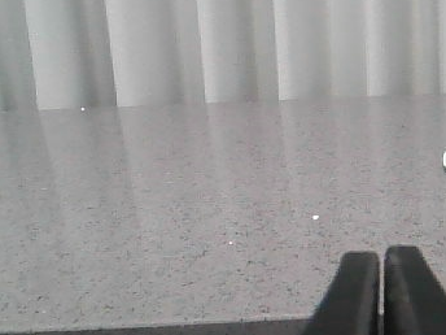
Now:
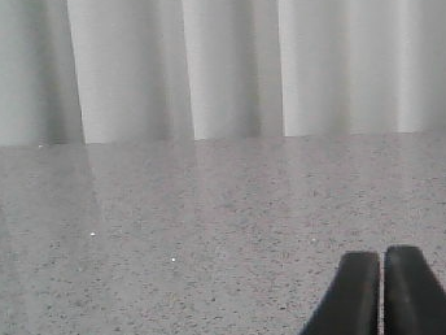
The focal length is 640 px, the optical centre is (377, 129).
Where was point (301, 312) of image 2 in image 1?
[293, 191]
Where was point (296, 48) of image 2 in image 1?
[287, 30]
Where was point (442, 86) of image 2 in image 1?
[404, 60]
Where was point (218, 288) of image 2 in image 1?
[237, 182]
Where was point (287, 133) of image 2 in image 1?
[281, 97]
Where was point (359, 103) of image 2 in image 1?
[338, 74]
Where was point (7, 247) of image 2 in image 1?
[82, 166]
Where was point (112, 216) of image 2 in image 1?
[153, 148]
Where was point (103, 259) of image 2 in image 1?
[154, 170]
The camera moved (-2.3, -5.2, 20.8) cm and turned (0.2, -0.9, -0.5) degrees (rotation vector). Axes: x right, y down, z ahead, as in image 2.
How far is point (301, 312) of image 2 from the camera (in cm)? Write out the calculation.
Same point in image 1: (293, 191)
Lens distortion: small
Without the rotation = (293, 191) rotated by (-0.2, 0.9, 0.5) degrees = (303, 192)
Shift in y = 192 - 312 = -120 px
Pixels from centre = 192 - 129 = 63 px
Depth = (focal length * move down - pixels from centre * move ahead) / shift = (640 * (-5.2) - 63 * 20.8) / (-120) = (-3328 - 1310.4) / (-120) = -4638.4 / (-120) = 38.7 cm
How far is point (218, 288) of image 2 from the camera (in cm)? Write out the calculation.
Same point in image 1: (237, 182)
Lens distortion: small
Without the rotation = (237, 182) rotated by (-0.2, 0.9, 0.5) degrees = (247, 183)
Shift in y = 183 - 288 = -105 px
Pixels from centre = 183 - 129 = 54 px
Depth = (focal length * move down - pixels from centre * move ahead) / shift = (640 * (-5.2) - 54 * 20.8) / (-105) = (-3328 - 1123.2) / (-105) = -4451.2 / (-105) = 42.4 cm
